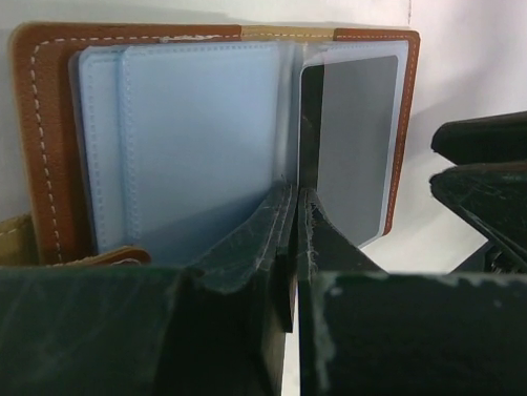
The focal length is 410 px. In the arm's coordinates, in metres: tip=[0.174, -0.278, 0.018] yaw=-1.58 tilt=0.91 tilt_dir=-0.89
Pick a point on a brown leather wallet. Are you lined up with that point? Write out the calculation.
Brown leather wallet: pixel (42, 46)
Where the gripper would land, going straight down: (280, 183)
Gap right in the picture ≈ -0.071 m
Gap up in the picture ≈ 0.058 m
Picture right, in the arm's axes = (cos(yaw), sin(yaw)) = (cos(-1.58), sin(-1.58)) = (-0.009, -1.000)
Picture up, in the arm's axes = (-sin(yaw), cos(yaw)) = (1.000, -0.009)
Move = gap right × picture right + gap up × picture up = -0.071 × (-0.009, -1.000) + 0.058 × (1.000, -0.009) = (0.059, 0.070) m
Goal = tip + move = (0.174, -0.278) + (0.059, 0.070) = (0.233, -0.208) m
Distance to move = √(0.059² + 0.070²) = 0.092 m
Lined up (within 0.02 m)? 0.092 ≥ 0.02, so no
